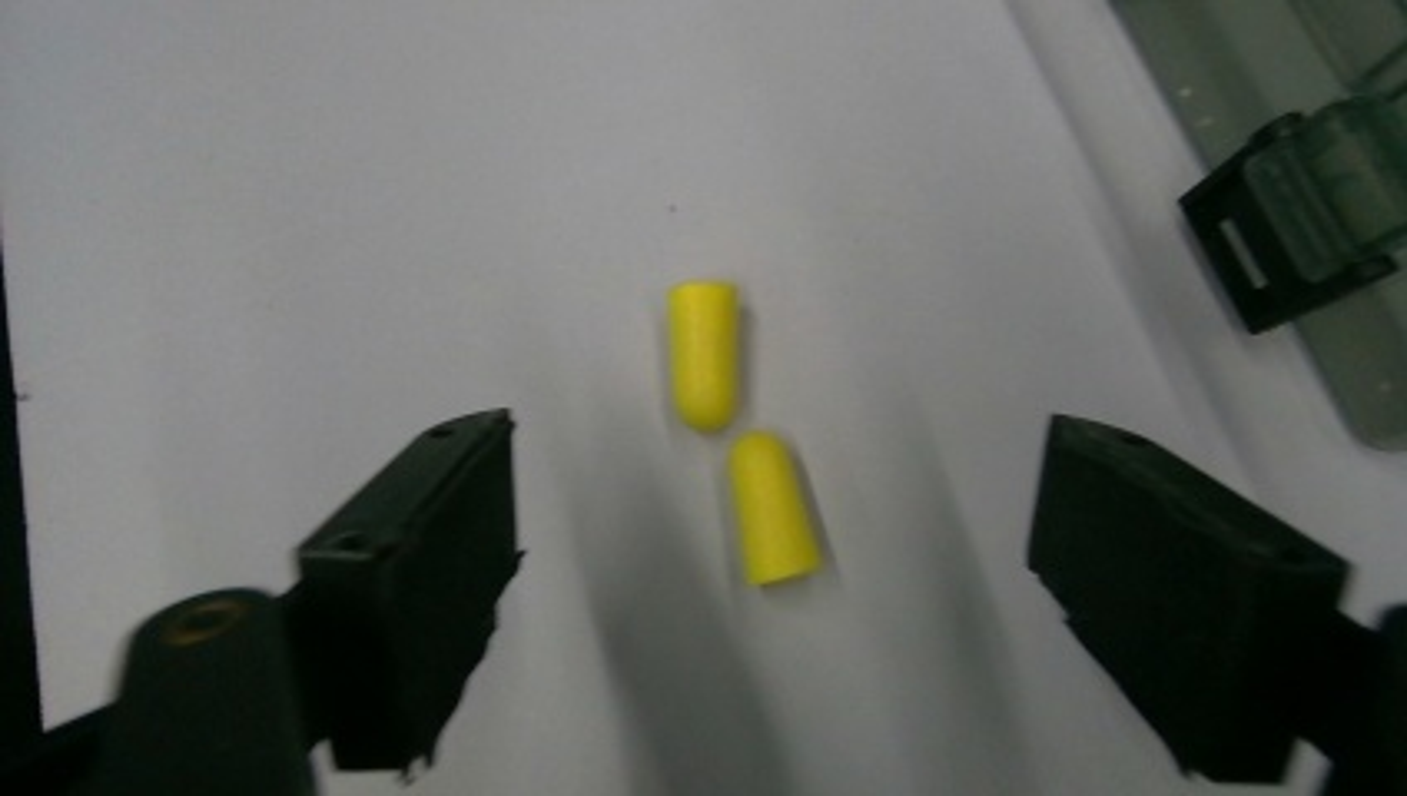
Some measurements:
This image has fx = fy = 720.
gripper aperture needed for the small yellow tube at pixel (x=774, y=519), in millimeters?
About 11 mm
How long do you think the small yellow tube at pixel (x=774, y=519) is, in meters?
About 0.024 m
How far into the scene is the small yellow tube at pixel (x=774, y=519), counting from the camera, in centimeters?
About 11.2 cm
